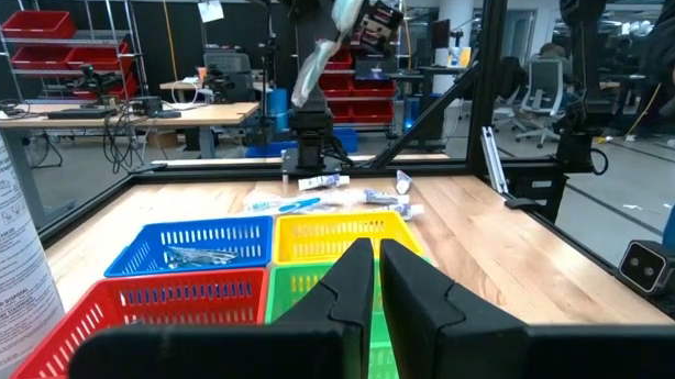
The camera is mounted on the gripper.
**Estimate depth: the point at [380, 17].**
approximately 42.2 cm

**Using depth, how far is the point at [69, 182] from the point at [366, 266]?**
approximately 395.3 cm

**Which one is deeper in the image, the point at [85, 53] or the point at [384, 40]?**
the point at [85, 53]

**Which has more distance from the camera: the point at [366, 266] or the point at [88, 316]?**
the point at [88, 316]

